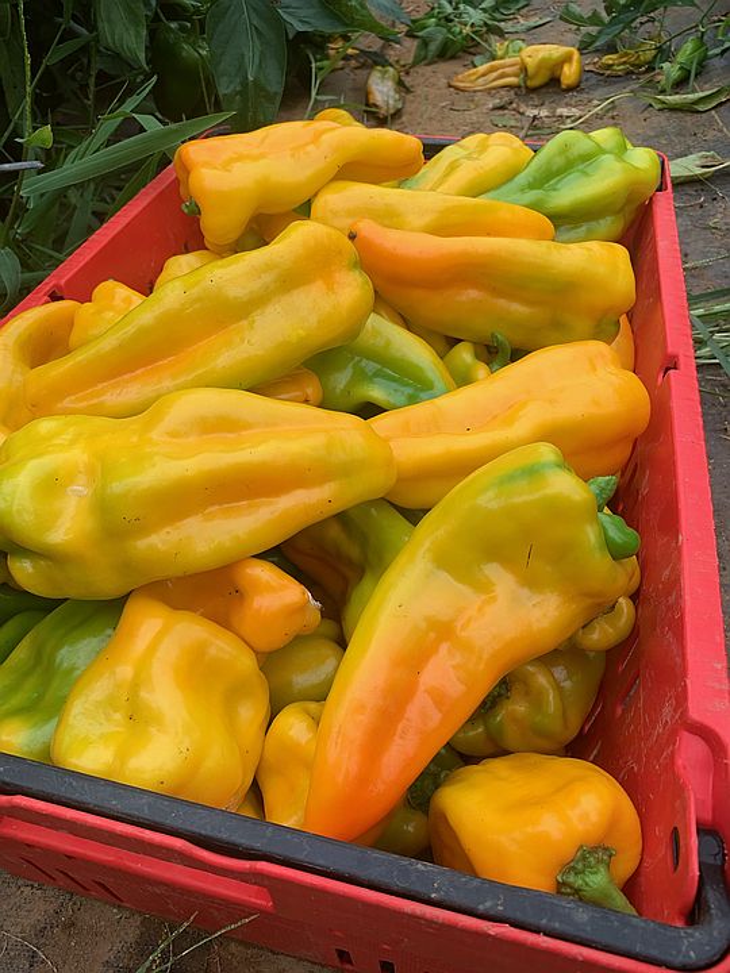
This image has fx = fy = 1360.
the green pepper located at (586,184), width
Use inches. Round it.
It's about 3 in across.

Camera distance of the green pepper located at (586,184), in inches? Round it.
Its depth is about 33 in.

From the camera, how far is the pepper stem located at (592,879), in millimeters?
Roughly 585 mm.

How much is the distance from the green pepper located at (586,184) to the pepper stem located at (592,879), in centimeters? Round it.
I'd say 44 cm.

